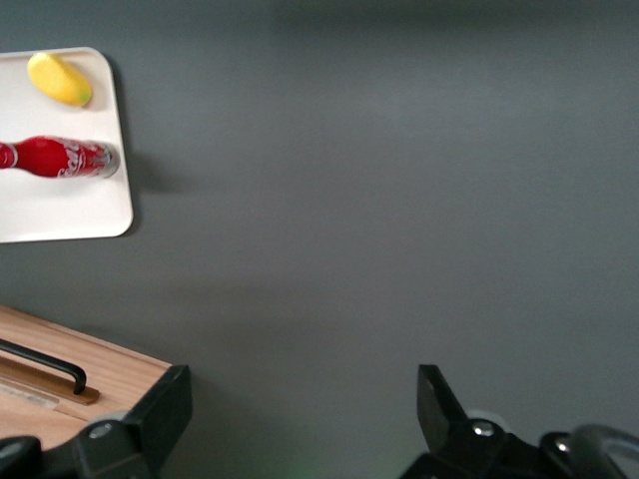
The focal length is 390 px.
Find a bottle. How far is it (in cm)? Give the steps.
Pixel: (52, 157)
Edge pixels: (59, 138), (59, 177)
Apparent size = 177 - 138 = 39 px
Physical size ≈ 4.6 cm
Distance from the camera = focal length · physical size / apparent size = 390 · 4.6 / 39 = 46.0 cm
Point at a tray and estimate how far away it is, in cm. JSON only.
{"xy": [41, 209], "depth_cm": 59.0}
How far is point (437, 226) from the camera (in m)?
0.569
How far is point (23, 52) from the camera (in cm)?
55.0
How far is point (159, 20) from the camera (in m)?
0.535
